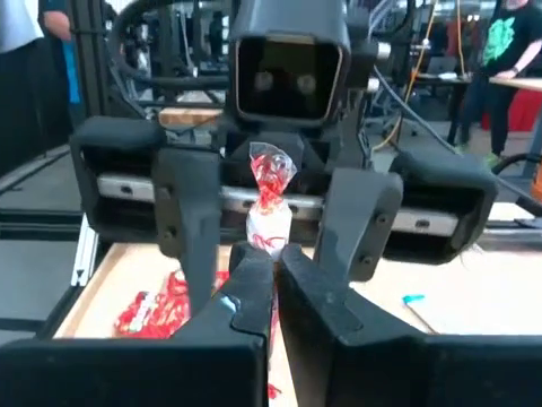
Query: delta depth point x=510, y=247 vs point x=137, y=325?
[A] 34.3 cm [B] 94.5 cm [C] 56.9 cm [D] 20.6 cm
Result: D
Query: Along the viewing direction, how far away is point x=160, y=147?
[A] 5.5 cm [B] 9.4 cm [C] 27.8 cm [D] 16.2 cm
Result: D
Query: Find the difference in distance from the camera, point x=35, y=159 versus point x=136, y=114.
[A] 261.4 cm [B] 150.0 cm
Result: A
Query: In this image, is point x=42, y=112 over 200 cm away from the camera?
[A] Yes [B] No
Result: A
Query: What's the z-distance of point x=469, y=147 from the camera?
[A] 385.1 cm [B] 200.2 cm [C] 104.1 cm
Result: A
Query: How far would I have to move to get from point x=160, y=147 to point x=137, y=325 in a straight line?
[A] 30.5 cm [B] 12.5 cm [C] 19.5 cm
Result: A
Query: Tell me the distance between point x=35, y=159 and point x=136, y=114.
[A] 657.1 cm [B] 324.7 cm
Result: B
